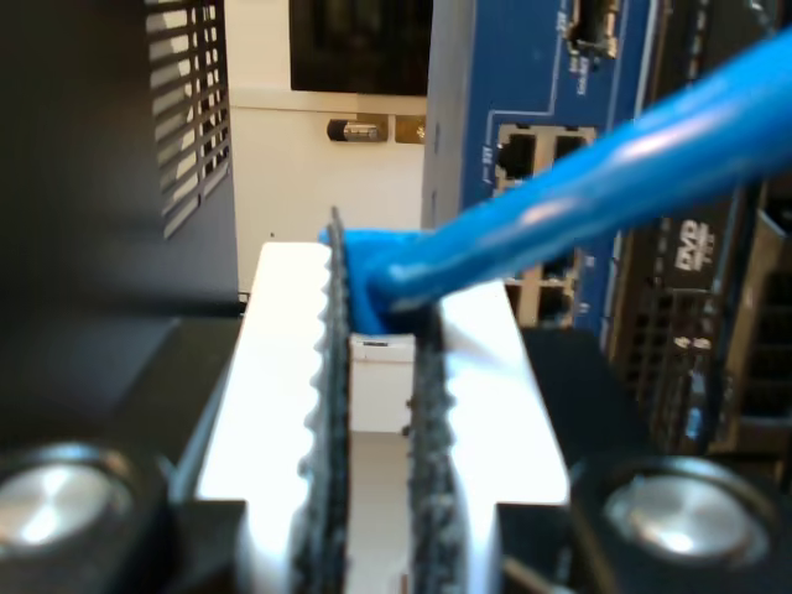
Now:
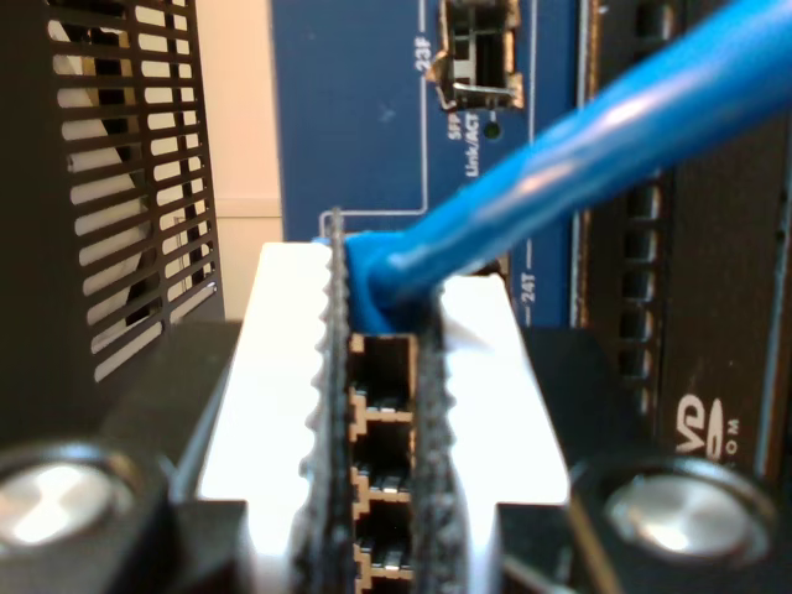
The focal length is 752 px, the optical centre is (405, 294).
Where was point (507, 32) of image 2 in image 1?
[610, 13]
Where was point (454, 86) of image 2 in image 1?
[577, 41]
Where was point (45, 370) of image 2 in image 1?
[126, 233]
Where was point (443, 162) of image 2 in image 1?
[565, 84]
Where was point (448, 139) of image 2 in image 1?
[569, 71]
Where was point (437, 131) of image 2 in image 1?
[564, 65]
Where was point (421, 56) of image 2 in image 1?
[560, 23]
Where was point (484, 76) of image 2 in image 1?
[595, 35]
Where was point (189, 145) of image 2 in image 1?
[208, 39]
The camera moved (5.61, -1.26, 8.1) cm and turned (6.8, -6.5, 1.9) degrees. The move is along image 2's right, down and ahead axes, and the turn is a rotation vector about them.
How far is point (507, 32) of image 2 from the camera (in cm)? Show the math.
Same point in image 1: (610, 13)
Lens distortion: small
Without the rotation = (610, 13) rotated by (-6.8, 6.5, -1.9) degrees = (687, 95)
Parallax in x = 687 - 507 = 180 px
Pixels from centre = 687 - 405 = 282 px
Depth = (focal length * move right - pixels from centre * move ahead) / parallax = (752 * 5.61 - 282 * 8.1) / 180 = (4218.72 - 2284.2) / 180 = 1934.52 / 180 = 10.7 cm
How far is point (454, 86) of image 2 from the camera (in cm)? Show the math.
Same point in image 1: (577, 41)
Lens distortion: small
Without the rotation = (577, 41) rotated by (-6.8, 6.5, -1.9) degrees = (655, 124)
Parallax in x = 655 - 454 = 201 px
Pixels from centre = 655 - 405 = 250 px
Depth = (focal length * move right - pixels from centre * move ahead) / parallax = (752 * 5.61 - 250 * 8.1) / 201 = (4218.72 - 2025) / 201 = 2193.72 / 201 = 10.9 cm
